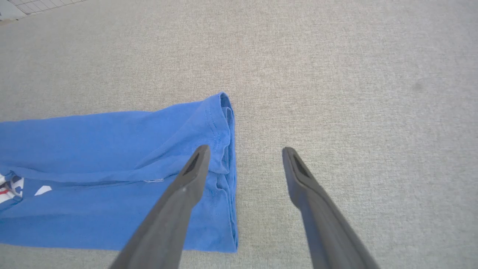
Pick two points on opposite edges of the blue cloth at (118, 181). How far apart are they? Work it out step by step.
Actual span ≈ 15.2 cm
Edges: (118, 112), (118, 249)
Span in pixels = 249 - 112 = 137 px
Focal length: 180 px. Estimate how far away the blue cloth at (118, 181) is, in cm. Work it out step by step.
Distance = focal length * actual span / span in pixels = 180 * 15.2 / 137 = 20.0 cm
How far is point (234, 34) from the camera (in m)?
0.248
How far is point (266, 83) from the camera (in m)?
0.217
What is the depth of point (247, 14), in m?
0.260
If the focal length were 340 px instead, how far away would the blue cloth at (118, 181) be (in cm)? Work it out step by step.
Distance = focal length * actual span / span in pixels = 340 * 15.2 / 137 = 37.7 cm
